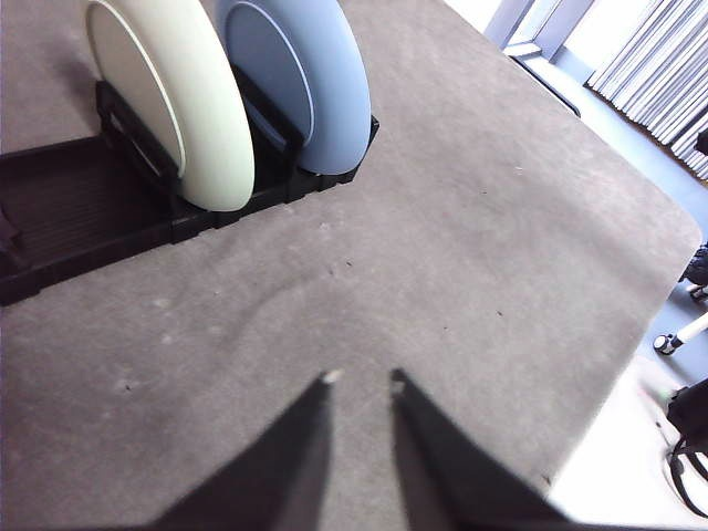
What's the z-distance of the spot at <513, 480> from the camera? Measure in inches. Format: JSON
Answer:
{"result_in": 2.9}
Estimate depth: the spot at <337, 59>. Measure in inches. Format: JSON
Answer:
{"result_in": 14.2}
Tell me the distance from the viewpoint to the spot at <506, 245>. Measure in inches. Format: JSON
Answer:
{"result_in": 23.1}
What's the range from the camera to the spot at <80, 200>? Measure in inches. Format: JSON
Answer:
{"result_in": 15.6}
